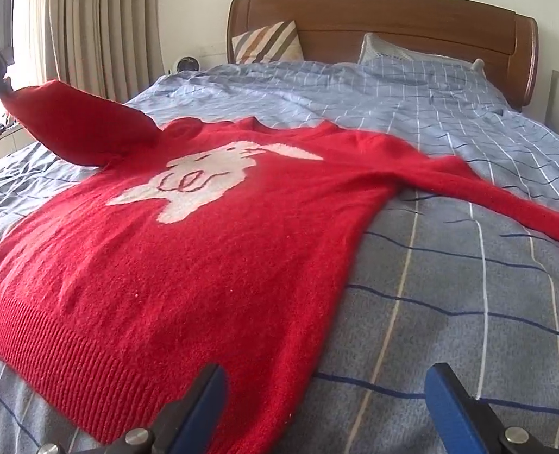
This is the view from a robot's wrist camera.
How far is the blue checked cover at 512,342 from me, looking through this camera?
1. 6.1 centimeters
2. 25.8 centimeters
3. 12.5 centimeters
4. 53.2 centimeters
3

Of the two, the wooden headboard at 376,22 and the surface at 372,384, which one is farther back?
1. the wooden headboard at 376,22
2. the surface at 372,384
1

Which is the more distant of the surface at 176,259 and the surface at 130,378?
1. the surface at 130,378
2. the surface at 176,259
2

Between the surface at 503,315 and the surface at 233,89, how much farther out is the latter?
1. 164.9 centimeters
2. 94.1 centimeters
2

